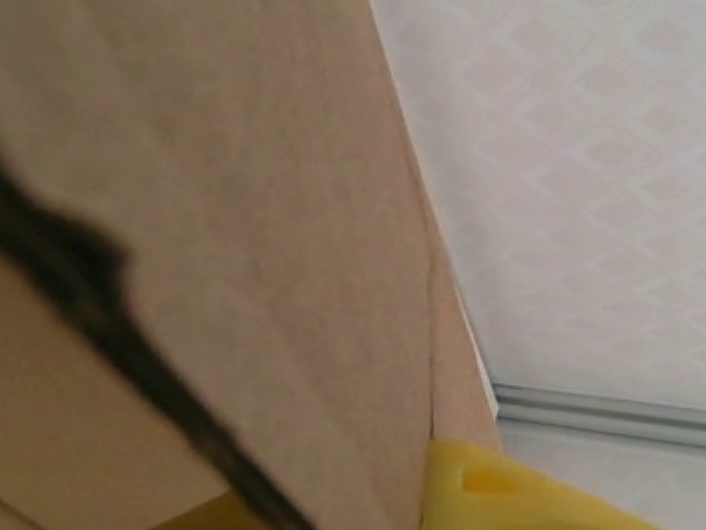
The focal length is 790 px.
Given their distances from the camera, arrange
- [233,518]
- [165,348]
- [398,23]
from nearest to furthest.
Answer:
[165,348] → [233,518] → [398,23]

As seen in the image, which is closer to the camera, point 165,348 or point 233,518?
point 165,348

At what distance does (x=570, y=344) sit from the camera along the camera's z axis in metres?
0.72

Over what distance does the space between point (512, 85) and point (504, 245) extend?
176 mm

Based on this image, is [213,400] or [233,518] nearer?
[213,400]

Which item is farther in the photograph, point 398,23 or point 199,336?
point 398,23

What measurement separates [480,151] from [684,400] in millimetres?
374

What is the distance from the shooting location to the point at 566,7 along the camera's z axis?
1.347 ft

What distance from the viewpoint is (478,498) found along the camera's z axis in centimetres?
7.5

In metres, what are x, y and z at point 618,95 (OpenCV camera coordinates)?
(0.157, -0.100, 0.449)

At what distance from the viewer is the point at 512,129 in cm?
50.5

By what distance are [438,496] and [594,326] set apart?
634mm

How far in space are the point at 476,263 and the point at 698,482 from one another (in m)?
0.32

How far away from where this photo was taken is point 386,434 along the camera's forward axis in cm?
7.3

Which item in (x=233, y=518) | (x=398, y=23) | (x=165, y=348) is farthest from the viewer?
(x=398, y=23)

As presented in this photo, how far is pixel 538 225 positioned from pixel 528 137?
9.7cm

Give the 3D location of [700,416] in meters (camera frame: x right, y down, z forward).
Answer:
(0.338, 0.147, 0.742)

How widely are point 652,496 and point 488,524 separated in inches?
29.52

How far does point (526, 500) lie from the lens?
0.07 metres

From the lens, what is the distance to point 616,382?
75.4 cm

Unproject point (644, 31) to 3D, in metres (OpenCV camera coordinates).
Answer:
(0.157, -0.125, 0.405)

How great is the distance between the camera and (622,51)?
42.2 cm

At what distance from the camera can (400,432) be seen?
0.08 m
